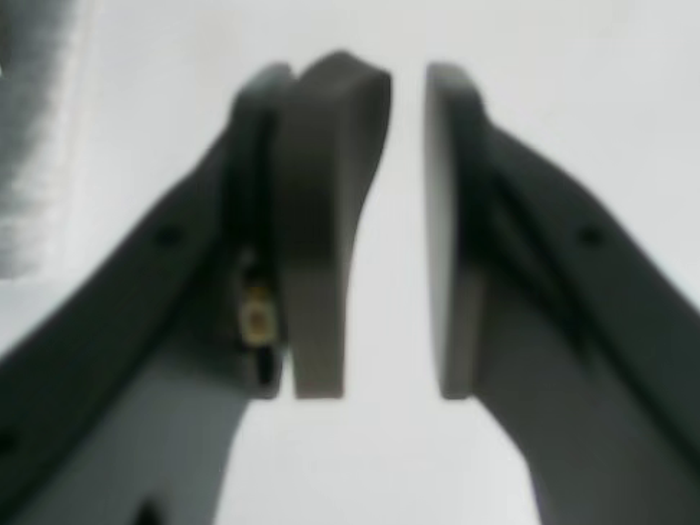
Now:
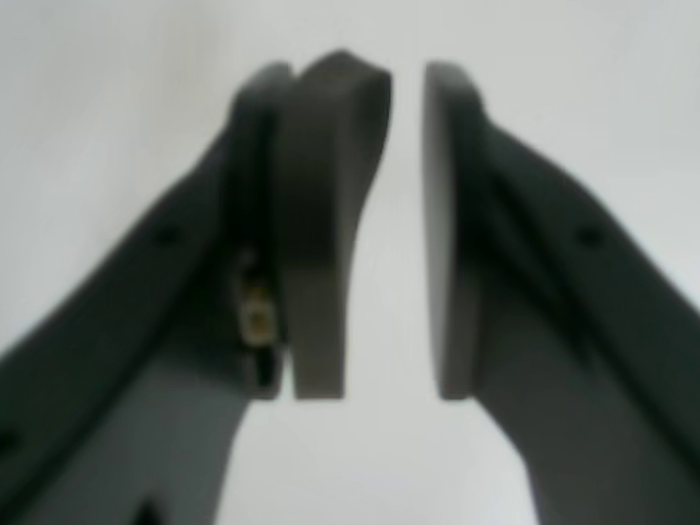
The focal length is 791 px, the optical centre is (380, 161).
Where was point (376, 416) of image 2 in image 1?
out of view
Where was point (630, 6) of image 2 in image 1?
[664, 217]
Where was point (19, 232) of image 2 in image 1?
hidden
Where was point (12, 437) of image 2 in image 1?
on the gripper
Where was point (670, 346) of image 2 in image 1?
on the gripper
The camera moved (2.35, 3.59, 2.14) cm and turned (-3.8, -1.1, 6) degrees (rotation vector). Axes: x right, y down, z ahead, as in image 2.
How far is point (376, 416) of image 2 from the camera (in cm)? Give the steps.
Match in image 1: out of view, so can't triangulate
Estimated depth ≈ 22.2 cm
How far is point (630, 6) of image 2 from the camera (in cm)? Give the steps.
Match in image 1: (664, 217)
Lens distortion: small
With the camera's turn undone = (664, 217) rotated by (3.8, 1.1, -6) degrees = (682, 134)
Parallax in y = 134 - 6 = 128 px
Pixels from centre = 134 - 161 = -27 px
Depth = (focal length × move down - pixels from centre × move ahead) / parallax = (791 × 3.59 - (-27) × 2.14) / 128 = (2839.69 - (-57.78)) / 128 = 2897.47 / 128 = 22.6 cm
